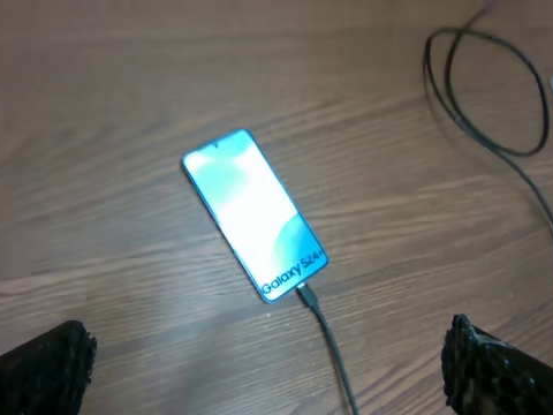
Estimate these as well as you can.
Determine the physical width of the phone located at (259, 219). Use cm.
7.4 cm
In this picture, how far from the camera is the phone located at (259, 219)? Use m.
0.354 m
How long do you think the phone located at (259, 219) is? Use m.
0.158 m
